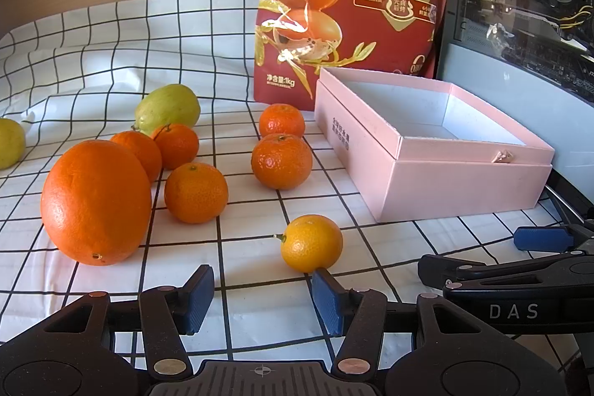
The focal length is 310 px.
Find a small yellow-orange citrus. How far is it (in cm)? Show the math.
Position in the image: (312, 244)
Edge pixels: (280, 250), (342, 235)
Span in pixels = sqrt((342 - 280)^2 + (250 - 235)^2) = 64 px
Real span: about 3.5 cm
Depth = focal length * real span / span in pixels = 310 * 3.5 / 64 = 17.0 cm
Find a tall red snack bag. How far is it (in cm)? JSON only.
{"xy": [348, 9], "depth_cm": 31.1}
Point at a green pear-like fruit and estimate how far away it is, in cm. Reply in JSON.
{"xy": [168, 107], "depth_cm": 28.3}
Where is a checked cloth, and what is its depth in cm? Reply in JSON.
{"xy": [252, 218], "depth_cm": 21.7}
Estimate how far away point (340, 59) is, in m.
0.344
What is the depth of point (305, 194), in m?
0.242
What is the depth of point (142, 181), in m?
0.180
